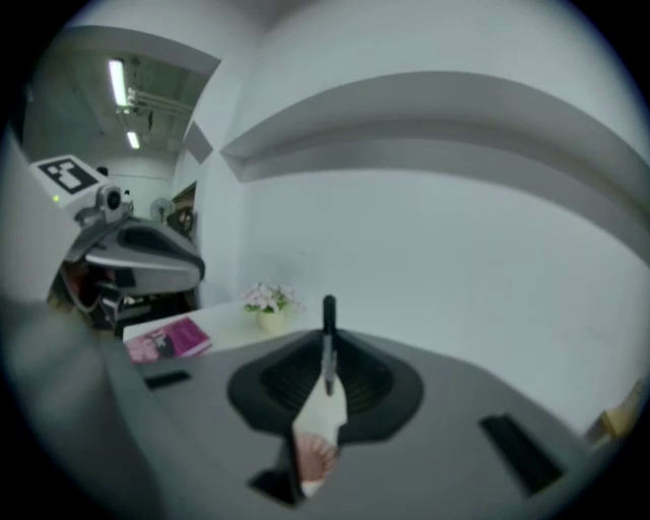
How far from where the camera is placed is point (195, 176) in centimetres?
110.8

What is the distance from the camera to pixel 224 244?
0.790 m

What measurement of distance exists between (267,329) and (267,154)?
76.0cm

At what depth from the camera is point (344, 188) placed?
430 millimetres

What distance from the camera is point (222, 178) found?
0.684m

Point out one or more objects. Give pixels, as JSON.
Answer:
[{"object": "black pen", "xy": [328, 320]}]

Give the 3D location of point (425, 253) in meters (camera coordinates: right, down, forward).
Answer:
(0.230, -0.007, 0.329)

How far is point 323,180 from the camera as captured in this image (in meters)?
0.468

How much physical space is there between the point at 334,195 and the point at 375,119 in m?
0.254

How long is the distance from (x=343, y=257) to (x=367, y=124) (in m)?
0.410

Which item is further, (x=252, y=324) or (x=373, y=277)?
(x=252, y=324)

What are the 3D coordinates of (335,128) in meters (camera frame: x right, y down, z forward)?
(0.024, -0.419, 0.416)

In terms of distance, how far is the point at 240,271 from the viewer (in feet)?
2.773

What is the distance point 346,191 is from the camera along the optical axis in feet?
1.404

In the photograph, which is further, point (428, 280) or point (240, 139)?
point (240, 139)

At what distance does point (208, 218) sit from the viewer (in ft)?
2.246

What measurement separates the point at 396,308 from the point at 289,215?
479 mm

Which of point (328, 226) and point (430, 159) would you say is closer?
point (430, 159)
